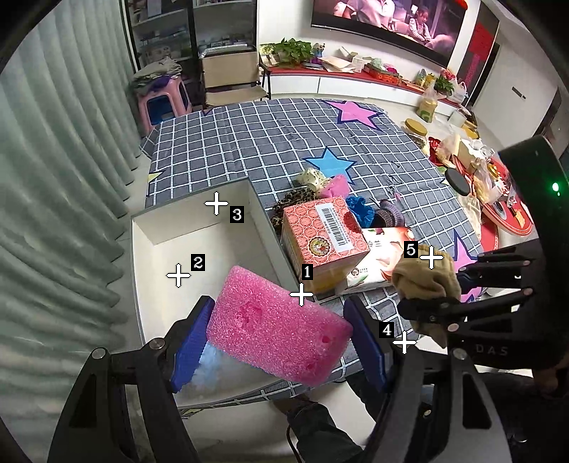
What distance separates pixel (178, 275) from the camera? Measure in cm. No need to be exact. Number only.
34
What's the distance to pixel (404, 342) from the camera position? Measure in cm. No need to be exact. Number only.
7
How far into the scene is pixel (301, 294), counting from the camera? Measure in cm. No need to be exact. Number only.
24
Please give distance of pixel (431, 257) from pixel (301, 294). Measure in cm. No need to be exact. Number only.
15
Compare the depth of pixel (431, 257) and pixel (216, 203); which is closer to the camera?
pixel (431, 257)
